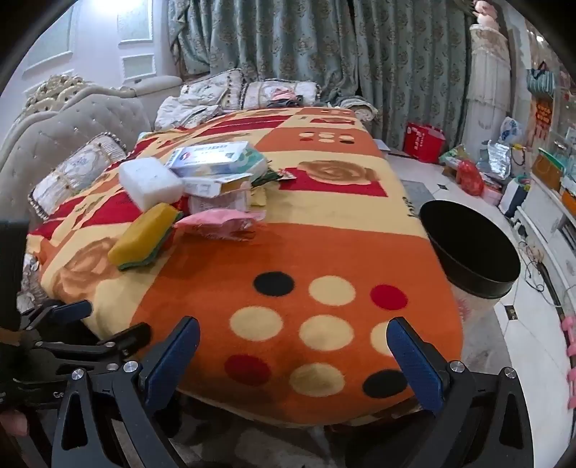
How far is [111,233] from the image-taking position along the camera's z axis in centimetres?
27.5

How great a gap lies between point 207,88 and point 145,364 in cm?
231.1

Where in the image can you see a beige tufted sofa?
(72, 126)

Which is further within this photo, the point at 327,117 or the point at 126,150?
the point at 126,150

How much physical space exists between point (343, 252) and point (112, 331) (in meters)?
0.255

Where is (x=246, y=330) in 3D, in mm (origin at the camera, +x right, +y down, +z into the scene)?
(-34, 58, 165)

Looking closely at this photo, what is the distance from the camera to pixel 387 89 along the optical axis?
60.62 inches

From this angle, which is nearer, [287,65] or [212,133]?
[212,133]

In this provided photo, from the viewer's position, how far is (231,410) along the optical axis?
0.140 m

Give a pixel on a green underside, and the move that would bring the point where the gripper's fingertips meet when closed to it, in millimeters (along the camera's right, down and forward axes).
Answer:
(147, 259), offset (-134, -33, 49)

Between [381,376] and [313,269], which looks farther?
[313,269]

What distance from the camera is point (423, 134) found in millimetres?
1578

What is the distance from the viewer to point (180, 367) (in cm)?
8.1

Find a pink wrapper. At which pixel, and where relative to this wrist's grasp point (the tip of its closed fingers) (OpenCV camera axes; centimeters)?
[223, 221], offset (-6.2, -6.8, 6.8)

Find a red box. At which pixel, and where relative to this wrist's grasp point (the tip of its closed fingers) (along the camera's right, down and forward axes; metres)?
(425, 142), offset (1.291, -1.115, 1.494)

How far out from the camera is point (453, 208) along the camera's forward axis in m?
0.322

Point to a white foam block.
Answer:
(149, 183)

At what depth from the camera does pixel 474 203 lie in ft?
4.046

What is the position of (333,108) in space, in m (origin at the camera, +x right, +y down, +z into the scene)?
(0.240, -0.797, 0.992)

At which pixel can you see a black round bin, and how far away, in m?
[472,248], 0.324 m

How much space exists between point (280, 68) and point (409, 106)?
4.306ft

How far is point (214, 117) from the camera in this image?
152.8cm

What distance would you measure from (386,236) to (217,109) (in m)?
1.906
